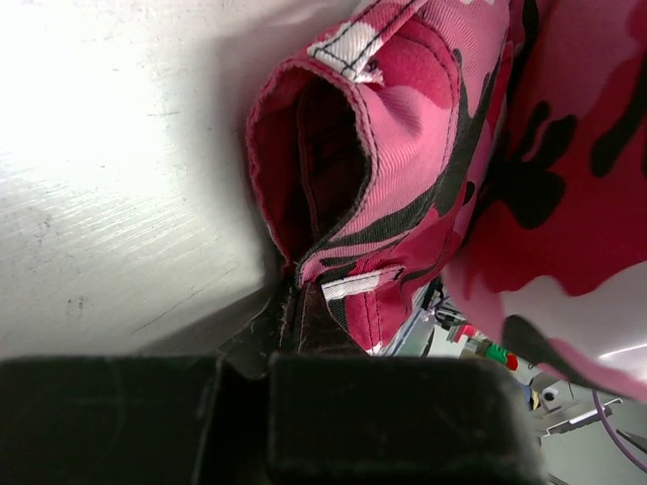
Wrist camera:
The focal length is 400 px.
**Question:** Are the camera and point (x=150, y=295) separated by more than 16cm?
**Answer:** no

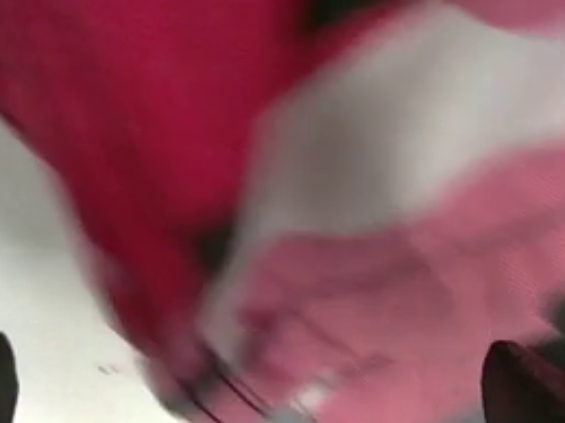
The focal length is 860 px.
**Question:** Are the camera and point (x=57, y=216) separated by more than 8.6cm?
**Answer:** yes

